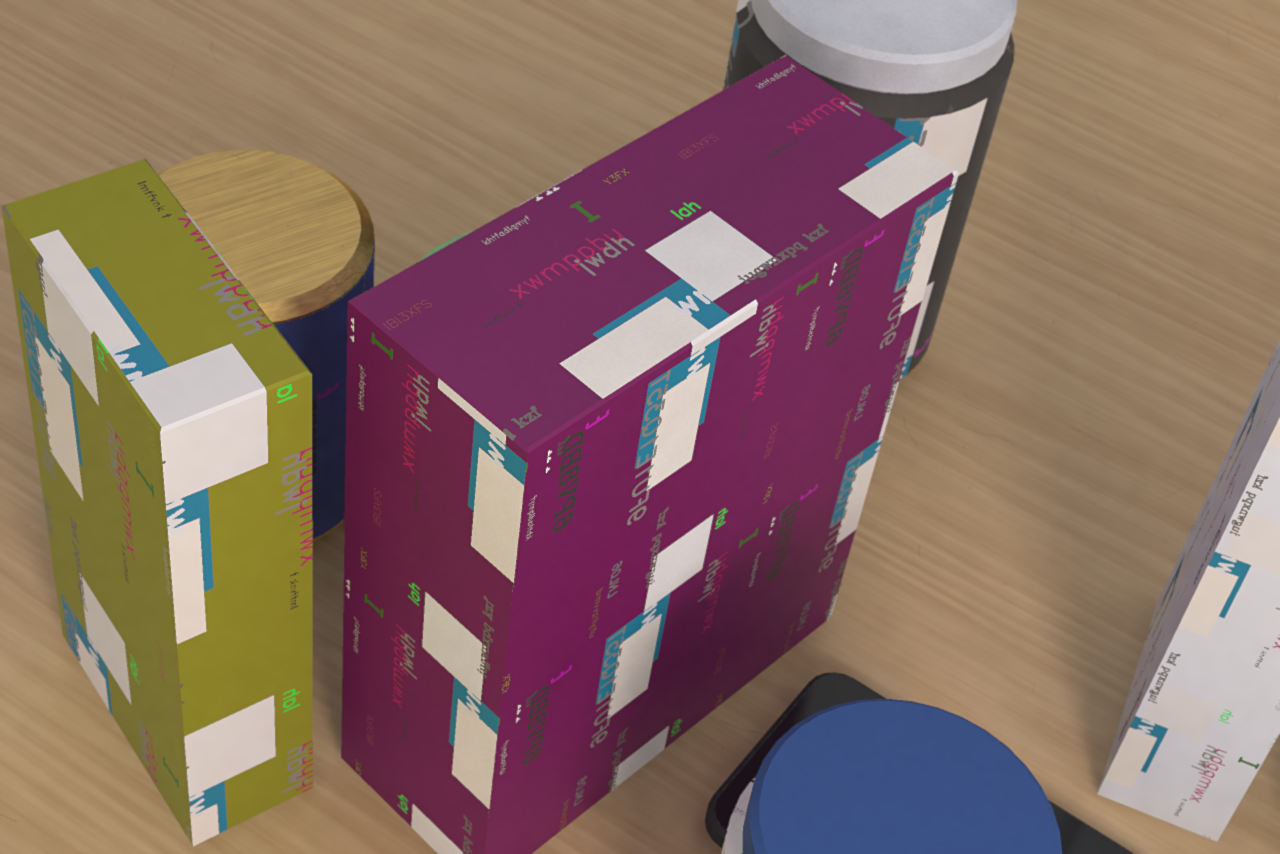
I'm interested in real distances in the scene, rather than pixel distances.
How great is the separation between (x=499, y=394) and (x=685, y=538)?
0.328ft

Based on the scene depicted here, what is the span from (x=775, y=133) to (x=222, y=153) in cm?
18.3

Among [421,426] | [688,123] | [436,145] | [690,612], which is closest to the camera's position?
[421,426]

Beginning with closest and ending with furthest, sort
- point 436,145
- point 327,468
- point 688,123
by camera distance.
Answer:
point 688,123, point 327,468, point 436,145

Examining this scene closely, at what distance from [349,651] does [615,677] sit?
0.074 meters

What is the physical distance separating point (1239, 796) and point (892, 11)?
0.257m

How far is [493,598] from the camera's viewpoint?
1.675 ft

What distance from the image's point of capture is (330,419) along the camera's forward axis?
0.642 meters

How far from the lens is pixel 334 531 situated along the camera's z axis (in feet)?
2.253

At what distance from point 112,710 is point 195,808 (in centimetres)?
5.3

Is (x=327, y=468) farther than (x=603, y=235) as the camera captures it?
Yes

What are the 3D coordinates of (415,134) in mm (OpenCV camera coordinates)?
(-86, -113, 823)

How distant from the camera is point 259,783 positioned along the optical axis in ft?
1.973

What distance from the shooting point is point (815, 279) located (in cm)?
52.2

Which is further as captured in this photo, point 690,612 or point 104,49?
point 104,49

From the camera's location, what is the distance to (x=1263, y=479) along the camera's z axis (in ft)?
1.776

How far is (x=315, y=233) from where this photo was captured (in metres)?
0.619

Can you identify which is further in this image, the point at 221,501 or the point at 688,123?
the point at 688,123

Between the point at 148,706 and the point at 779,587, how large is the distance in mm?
184

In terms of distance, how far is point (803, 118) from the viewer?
55.5 cm

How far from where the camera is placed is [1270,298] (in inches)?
32.04

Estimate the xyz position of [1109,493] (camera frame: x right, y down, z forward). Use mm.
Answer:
(161, 23, 736)

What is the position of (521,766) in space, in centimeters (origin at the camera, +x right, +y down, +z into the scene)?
(-3.2, 9.0, 56.9)
